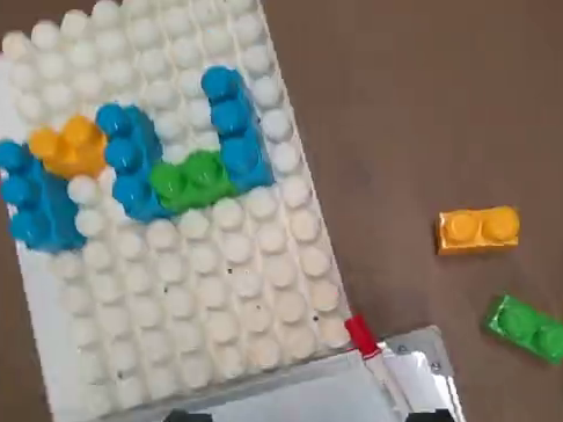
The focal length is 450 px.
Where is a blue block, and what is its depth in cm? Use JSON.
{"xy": [42, 222], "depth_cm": 37.6}
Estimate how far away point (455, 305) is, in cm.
40.1
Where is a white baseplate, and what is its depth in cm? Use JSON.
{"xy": [219, 293], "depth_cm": 38.6}
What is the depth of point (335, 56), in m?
0.430
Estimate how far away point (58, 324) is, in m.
0.423
